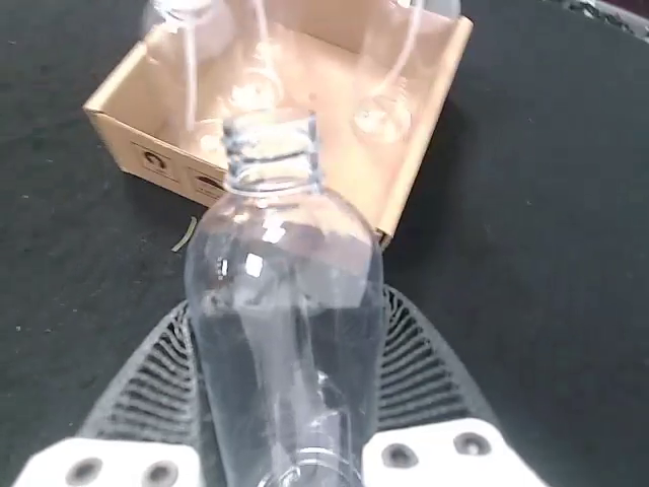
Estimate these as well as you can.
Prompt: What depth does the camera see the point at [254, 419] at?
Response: 10.6cm

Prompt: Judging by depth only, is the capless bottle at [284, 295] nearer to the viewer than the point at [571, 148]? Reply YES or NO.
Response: YES

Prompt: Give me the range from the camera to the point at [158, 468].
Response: 7.6cm

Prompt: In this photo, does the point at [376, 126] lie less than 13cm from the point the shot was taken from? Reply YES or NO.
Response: NO

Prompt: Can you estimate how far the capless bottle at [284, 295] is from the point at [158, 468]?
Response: 4.0cm

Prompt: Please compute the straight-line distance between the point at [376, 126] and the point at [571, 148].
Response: 12.9cm

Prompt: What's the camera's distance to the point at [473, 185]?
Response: 28.2cm

